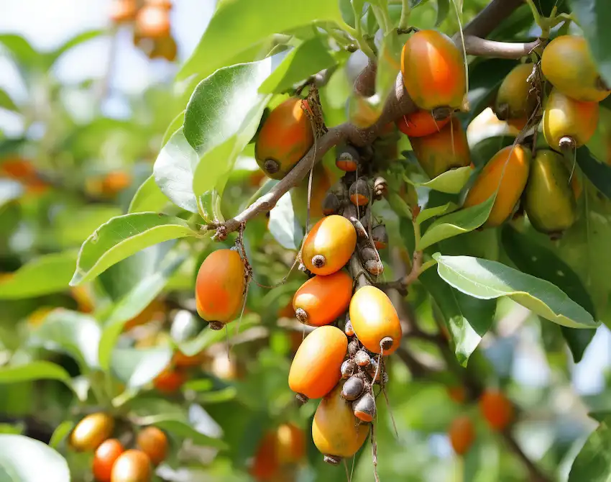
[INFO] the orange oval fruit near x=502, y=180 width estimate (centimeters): 1.7
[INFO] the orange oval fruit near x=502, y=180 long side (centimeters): 3.2
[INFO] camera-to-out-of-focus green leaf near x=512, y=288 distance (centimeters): 32.1
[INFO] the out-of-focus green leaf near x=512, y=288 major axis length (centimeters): 5.9
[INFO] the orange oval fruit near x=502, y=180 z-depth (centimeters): 35.4
